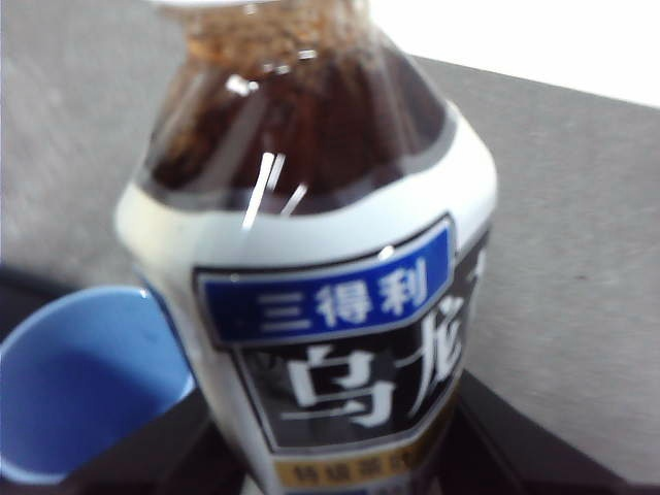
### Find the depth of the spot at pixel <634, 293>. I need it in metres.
0.381m.

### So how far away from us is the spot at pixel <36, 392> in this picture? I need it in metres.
0.209m.

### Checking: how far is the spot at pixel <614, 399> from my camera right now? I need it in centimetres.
32.0cm.

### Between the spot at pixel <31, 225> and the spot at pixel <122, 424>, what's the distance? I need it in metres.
0.209m.

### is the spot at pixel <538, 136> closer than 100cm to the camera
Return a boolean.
True

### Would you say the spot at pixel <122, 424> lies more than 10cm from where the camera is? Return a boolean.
True

